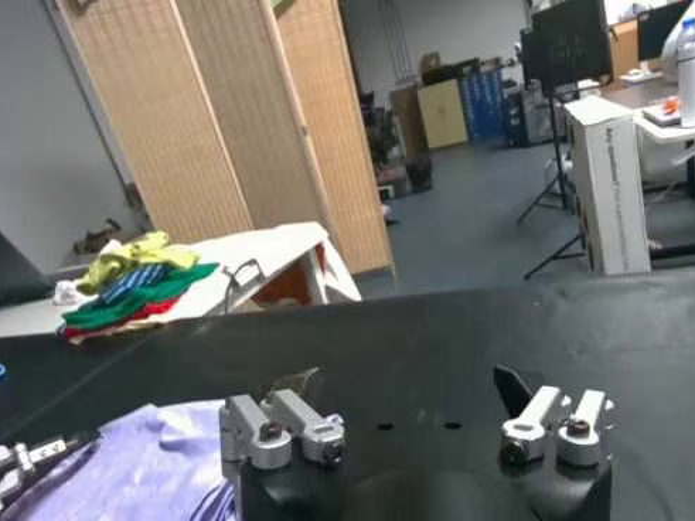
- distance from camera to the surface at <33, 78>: 12.6 feet
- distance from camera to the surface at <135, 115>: 7.9 feet
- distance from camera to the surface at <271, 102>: 7.6 feet
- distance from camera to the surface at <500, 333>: 1.7 feet
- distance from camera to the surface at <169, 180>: 8.2 feet
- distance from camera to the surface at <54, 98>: 12.9 feet
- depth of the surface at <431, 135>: 24.1 feet
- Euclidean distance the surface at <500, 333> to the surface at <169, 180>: 7.7 feet
